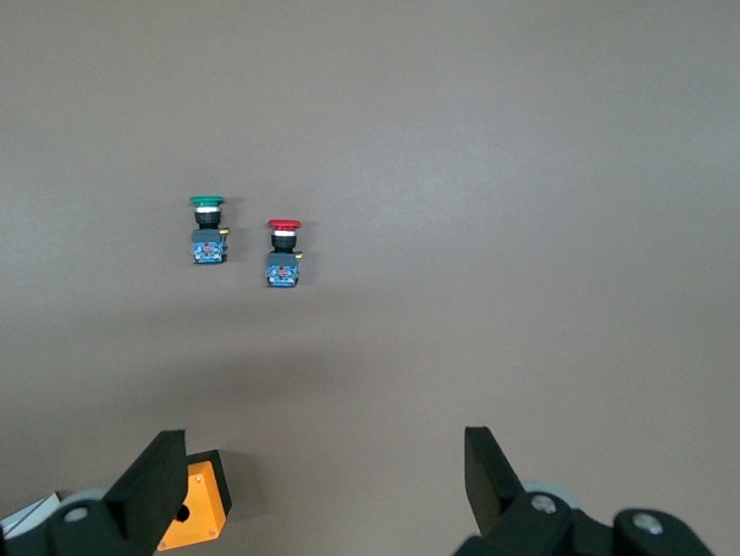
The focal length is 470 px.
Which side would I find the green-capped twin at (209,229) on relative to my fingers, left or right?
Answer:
left
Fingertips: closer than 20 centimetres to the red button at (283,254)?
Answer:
no
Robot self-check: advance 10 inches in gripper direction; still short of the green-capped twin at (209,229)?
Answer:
yes
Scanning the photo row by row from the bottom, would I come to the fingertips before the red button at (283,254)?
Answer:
yes
